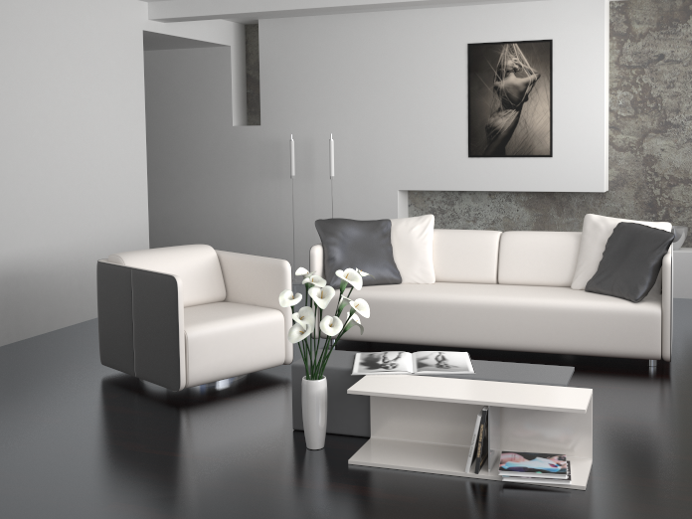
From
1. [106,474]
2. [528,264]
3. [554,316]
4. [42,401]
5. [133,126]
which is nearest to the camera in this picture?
[106,474]

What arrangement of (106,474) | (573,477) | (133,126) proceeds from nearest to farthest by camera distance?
1. (573,477)
2. (106,474)
3. (133,126)

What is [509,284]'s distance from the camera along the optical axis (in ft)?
19.1

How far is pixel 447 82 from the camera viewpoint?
302 inches

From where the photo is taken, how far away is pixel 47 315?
639 centimetres

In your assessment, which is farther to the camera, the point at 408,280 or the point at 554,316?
the point at 408,280

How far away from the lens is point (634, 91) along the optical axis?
7.31m

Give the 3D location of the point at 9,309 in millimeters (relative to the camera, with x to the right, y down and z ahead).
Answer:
(-2258, 330, 6053)

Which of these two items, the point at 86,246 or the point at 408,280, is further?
the point at 86,246

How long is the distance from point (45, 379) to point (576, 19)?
16.3 feet

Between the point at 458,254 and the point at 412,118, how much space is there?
89.9 inches

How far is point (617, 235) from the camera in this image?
5.39 m

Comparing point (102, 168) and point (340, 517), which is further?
point (102, 168)

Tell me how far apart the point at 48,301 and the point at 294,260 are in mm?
2515

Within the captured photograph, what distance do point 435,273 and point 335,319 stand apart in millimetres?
2434

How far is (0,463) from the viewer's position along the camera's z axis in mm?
3853

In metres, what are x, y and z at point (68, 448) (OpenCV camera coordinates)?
(-1.22, 0.83, 4.01)

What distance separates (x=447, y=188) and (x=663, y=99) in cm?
200

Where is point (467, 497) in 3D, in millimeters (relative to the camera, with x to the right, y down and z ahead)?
(461, 893, 3349)

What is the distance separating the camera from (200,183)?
8.81 m

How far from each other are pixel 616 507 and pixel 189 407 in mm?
2238

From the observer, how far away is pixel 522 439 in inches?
147

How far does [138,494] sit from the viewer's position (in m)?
3.48
